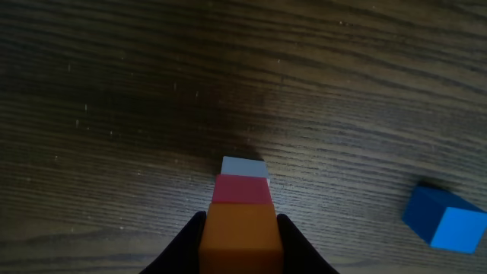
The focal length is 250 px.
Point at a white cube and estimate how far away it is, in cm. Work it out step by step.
Pixel: (244, 166)
Edges: (223, 163), (268, 173)
Span in pixels = √((268 − 223)² + (173 − 163)²) = 46 px
True span ≈ 2.6 cm
Depth = focal length × true span / span in pixels = 250 × 2.6 / 46 = 14.1 cm
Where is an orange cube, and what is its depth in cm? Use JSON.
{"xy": [240, 237], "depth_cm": 7.7}
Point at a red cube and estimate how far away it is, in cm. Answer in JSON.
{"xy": [242, 189], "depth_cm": 10.9}
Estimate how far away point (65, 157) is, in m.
0.151
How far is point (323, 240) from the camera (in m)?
0.166
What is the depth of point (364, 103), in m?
0.144
